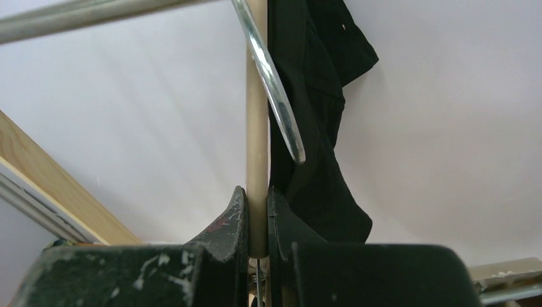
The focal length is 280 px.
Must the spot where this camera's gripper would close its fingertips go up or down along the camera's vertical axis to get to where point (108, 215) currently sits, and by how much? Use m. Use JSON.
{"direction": "down", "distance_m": 0.042}

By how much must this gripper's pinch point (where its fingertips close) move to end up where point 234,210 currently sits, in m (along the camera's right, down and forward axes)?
(-0.010, 0.001, -0.043)

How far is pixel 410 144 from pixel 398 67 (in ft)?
0.35

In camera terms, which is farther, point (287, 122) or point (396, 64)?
point (396, 64)

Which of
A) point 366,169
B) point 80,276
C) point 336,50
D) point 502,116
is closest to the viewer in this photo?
point 80,276

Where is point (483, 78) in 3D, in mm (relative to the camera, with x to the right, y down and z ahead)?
(220, -79, 283)

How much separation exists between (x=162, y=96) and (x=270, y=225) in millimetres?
341

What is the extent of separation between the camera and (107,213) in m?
0.28

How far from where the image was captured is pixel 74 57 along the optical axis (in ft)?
1.21

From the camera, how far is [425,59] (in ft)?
0.93

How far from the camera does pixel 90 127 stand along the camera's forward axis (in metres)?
0.46

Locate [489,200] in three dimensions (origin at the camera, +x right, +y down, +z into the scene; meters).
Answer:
(0.308, 0.064, 0.385)

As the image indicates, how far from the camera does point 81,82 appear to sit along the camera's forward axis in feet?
1.30

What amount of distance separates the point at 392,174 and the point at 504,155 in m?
0.13

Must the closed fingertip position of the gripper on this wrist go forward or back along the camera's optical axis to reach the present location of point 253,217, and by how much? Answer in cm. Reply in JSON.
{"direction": "back", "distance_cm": 4.9}

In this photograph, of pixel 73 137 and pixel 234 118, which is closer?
pixel 234 118

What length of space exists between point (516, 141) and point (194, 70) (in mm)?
394

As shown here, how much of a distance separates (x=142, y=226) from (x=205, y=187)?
0.28m

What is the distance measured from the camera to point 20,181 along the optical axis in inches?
25.18

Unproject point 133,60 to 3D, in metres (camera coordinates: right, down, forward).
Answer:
(-0.176, -0.122, 0.352)

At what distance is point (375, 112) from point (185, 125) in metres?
0.27

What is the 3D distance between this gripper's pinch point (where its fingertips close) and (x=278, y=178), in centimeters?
1.1

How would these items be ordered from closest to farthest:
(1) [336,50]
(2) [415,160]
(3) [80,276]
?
(3) [80,276] < (1) [336,50] < (2) [415,160]

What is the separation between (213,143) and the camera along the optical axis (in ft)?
1.40

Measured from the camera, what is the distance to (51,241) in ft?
2.42

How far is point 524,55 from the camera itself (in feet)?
0.86

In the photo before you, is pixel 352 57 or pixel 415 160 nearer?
pixel 352 57
